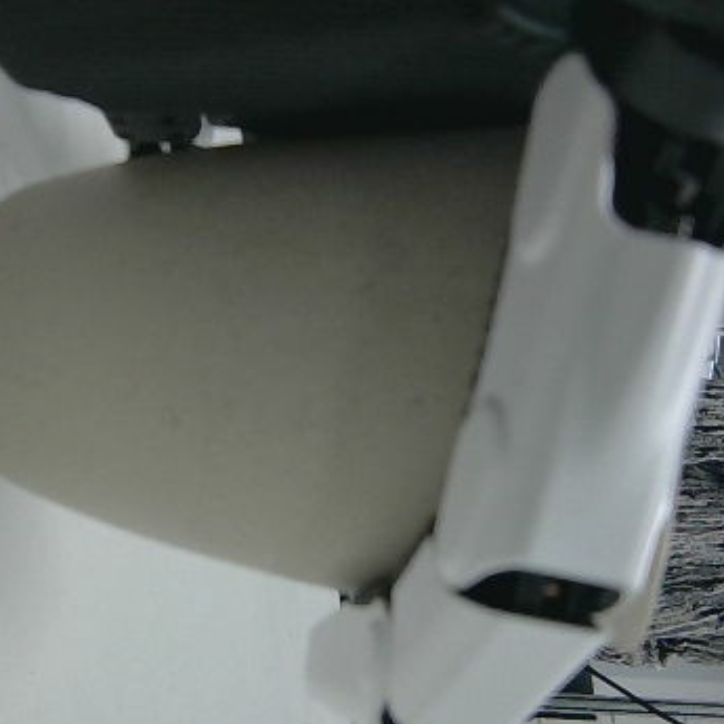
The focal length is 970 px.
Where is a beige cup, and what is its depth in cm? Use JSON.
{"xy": [217, 389], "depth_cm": 11.6}
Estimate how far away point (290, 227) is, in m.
0.114
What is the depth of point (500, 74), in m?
0.091
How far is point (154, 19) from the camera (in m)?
0.084
